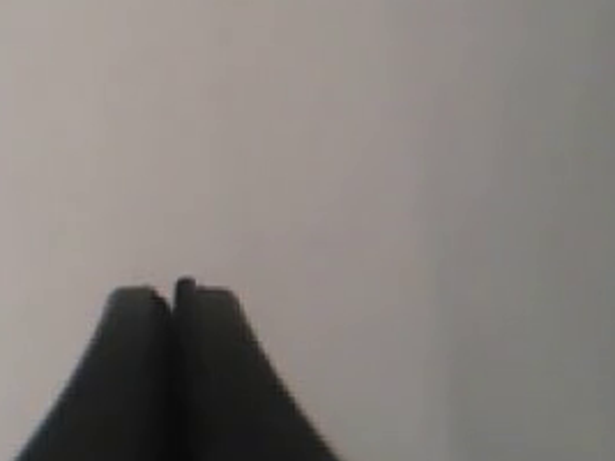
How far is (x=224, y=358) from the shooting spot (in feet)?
0.330

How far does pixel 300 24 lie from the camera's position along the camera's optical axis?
1.013 ft

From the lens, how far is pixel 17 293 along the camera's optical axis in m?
0.296

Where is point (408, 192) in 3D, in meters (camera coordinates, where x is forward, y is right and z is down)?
(0.309, 0.027, -0.010)

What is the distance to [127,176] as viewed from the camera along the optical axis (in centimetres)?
30.1

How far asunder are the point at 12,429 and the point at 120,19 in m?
0.112

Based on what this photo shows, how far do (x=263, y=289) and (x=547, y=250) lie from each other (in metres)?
0.075

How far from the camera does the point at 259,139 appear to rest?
1.003 ft

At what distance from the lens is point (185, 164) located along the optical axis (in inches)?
11.94

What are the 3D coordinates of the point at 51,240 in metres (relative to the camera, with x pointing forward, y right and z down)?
(0.298, -0.067, 0.003)

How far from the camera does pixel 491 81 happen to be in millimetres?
313

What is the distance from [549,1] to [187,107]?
4.05 inches

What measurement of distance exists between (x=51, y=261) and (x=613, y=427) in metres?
0.149

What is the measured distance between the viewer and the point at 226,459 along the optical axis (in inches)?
3.39

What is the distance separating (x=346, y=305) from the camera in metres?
0.305

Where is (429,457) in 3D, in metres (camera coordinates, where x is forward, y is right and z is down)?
(0.305, 0.030, 0.056)

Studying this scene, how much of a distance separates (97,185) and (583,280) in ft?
0.423

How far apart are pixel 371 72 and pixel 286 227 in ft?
0.158
